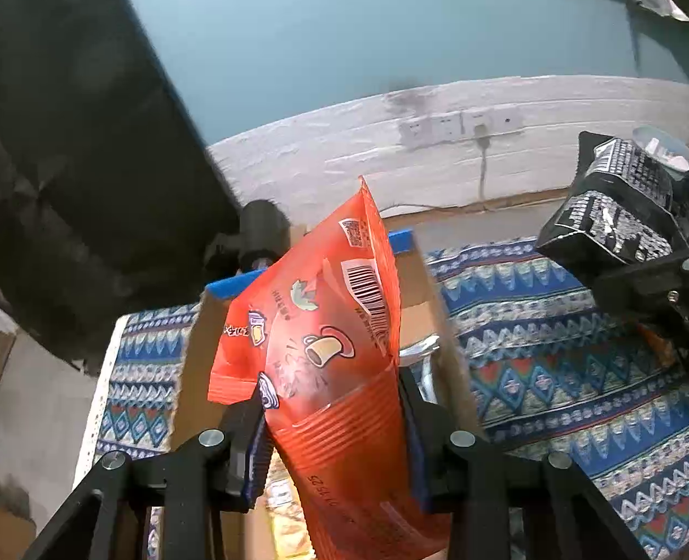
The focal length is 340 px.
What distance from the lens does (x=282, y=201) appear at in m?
0.972

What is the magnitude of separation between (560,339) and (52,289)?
796 millimetres

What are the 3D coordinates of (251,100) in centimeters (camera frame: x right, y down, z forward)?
(-22.9, -45.1, 73.4)

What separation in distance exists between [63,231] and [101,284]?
0.427ft

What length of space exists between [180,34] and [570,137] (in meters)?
1.089

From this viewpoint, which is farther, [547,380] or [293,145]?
[293,145]

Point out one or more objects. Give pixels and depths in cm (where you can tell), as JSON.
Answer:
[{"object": "orange-red snack bag", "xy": [331, 356], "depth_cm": 8.9}, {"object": "open cardboard box", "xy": [196, 373], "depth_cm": 28.5}, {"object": "blue patterned cloth", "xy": [545, 351], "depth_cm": 29.4}, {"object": "black bag", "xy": [621, 203]}]

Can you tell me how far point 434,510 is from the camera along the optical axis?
64mm

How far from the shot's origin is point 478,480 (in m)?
0.060

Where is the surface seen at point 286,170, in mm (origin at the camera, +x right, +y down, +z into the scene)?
(-159, -306, 894)

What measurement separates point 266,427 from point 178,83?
0.894 meters

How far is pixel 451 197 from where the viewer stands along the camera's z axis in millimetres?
961

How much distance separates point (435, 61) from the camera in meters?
0.660

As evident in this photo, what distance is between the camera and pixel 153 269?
0.599m

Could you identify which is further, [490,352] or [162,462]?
[490,352]

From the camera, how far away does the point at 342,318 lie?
9.4 centimetres

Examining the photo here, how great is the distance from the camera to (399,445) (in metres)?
0.089

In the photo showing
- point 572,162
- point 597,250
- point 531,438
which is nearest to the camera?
point 597,250
